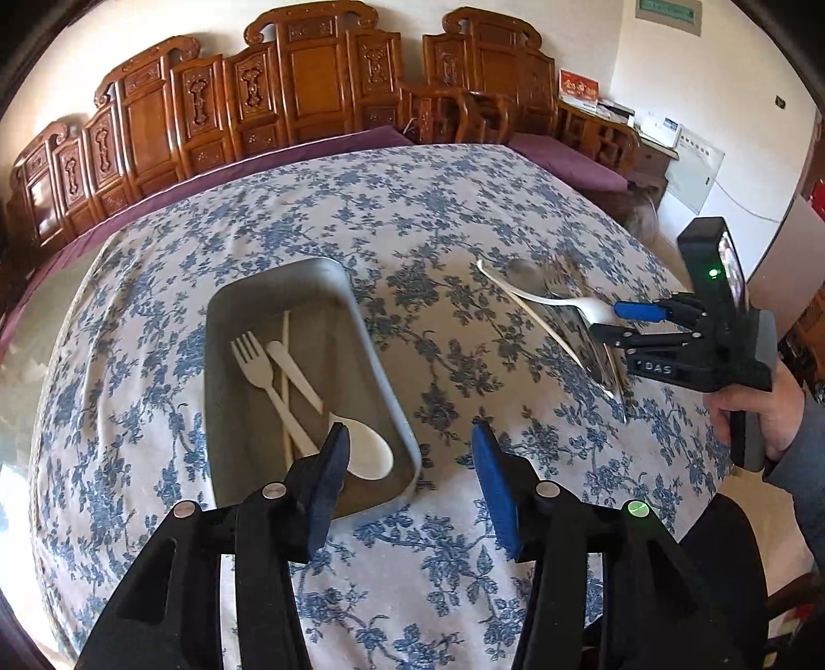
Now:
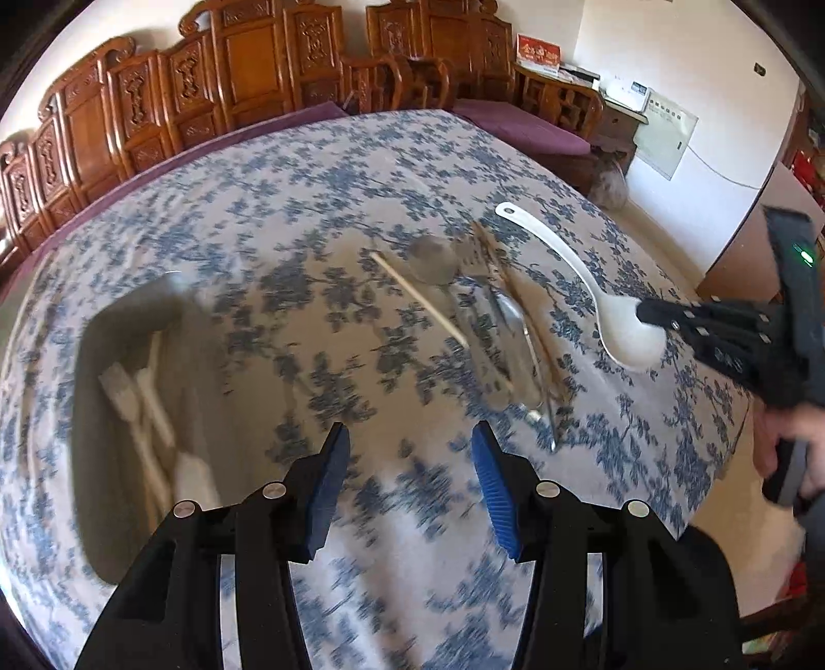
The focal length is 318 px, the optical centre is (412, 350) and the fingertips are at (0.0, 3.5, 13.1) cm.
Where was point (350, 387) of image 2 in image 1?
[482, 366]
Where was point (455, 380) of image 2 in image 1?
[554, 366]
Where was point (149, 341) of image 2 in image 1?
[280, 318]
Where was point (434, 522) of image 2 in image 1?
[549, 467]
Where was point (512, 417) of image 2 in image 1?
[594, 395]
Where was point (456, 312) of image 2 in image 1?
[549, 318]
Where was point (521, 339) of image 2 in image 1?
[596, 342]
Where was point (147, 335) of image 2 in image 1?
[275, 313]
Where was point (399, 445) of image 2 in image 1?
[522, 409]
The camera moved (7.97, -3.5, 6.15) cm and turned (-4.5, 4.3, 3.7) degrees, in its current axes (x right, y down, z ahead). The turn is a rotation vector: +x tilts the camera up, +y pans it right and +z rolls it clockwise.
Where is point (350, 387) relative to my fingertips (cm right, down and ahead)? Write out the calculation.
Match in image 1: (482, 366)
Lens distortion: small
Corrected for the turn = (482, 366) rotated by (4.5, -4.3, -3.7) degrees = (457, 337)
Parallax in x = 457 - 350 = 107 px
Pixels from centre = 457 - 412 = 45 px
Depth = (focal length * move right - pixels from centre * move ahead) / parallax = (318 * 7.97 - 45 * 6.15) / 107 = (2534.46 - 276.75) / 107 = 2257.71 / 107 = 21.1 cm
Right of the camera = (x - centre x) * depth / focal length = (350 - 412) * 21.1 / 318 = -4.1 cm
Down from the camera = (y - centre y) * depth / focal length = (387 - 350) * 21.1 / 318 = 2.5 cm
From the fingertips = (right, down, depth) - fingertips = (-4.1, 2.5, 21.1) - (0.0, 3.5, 13.1) = (-4.1, -1.0, 8.0) cm
Is that point where the fingertips would close? no
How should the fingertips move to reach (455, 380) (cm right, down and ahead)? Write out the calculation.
Match in image 1: (554, 366)
Lens distortion: too large to triangulate
Depth by eye: about 21.6 cm
Right of the camera = (x - centre x) * depth / focal length = (455 - 412) * 21.6 / 318 = 2.9 cm
Down from the camera = (y - centre y) * depth / focal length = (380 - 350) * 21.6 / 318 = 2.0 cm
From the fingertips = (right, down, depth) - fingertips = (2.9, 2.0, 21.6) - (0.0, 3.5, 13.1) = (2.9, -1.5, 8.5) cm
Is that point where the fingertips would close? no
